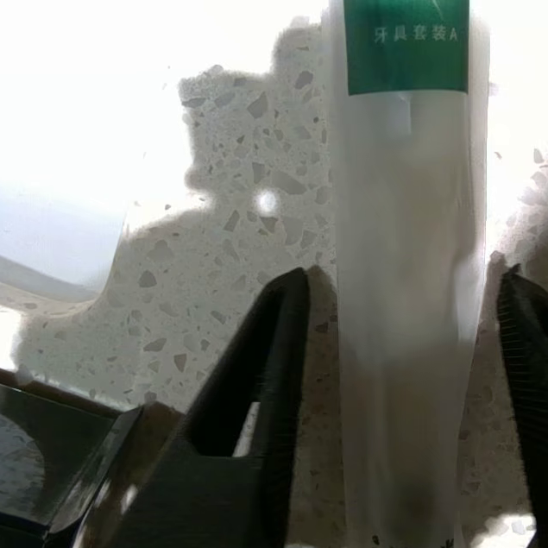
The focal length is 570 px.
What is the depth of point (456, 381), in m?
0.126
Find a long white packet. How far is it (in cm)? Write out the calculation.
Position in the image: (405, 286)
Endpoints: (337, 302), (479, 301)
Size in pixels = √((479 − 337)² + (302 − 301)²) = 142 px
Real size ≈ 3.2 cm
Depth = focal length × real size ÷ size in pixels = 570 × 3.2 ÷ 142 = 12.8 cm
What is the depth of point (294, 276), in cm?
12.6
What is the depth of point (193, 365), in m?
0.137
